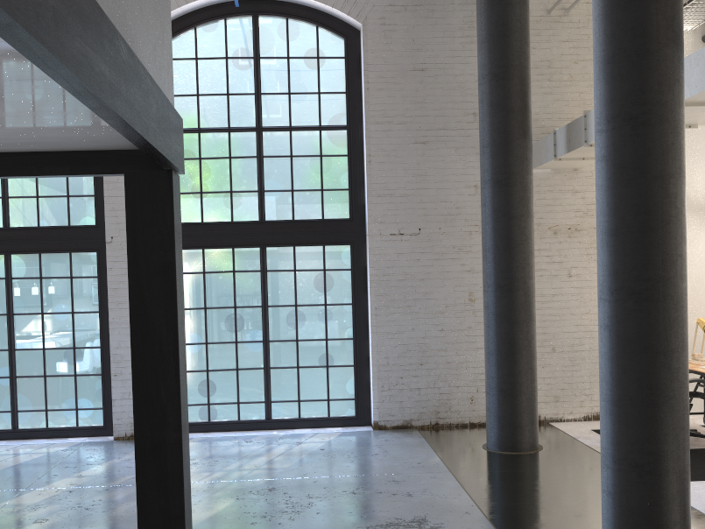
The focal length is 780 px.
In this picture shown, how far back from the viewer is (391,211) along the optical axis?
29.9 feet

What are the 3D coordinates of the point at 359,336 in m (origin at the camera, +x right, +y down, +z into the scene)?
(0.08, 0.87, 9.33)

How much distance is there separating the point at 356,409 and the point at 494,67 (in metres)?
4.22

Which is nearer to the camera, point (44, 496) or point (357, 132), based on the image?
point (44, 496)

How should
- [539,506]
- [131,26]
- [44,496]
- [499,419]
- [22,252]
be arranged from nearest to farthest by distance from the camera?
[131,26] → [539,506] → [44,496] → [499,419] → [22,252]

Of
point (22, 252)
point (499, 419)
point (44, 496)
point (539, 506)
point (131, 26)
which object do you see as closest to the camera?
point (131, 26)

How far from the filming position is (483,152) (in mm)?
7945

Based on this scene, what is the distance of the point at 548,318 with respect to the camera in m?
9.24

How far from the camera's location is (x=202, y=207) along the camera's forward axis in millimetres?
9288

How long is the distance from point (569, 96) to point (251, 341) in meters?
4.75

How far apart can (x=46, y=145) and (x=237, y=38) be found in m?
7.19

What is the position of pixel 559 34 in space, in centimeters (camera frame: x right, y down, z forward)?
(242, -269, 930)

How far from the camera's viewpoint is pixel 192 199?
9.28 metres

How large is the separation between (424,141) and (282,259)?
2180mm

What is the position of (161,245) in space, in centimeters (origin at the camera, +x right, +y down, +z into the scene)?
(-63, -6, 255)

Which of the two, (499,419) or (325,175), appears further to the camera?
(325,175)

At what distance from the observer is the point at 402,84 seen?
9.16 meters

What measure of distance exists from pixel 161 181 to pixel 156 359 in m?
0.59

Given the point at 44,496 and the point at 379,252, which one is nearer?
the point at 44,496

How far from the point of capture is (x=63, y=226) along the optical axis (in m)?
9.12

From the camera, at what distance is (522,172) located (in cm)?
780

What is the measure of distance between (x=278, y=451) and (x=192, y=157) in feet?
12.0

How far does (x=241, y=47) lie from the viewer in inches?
368
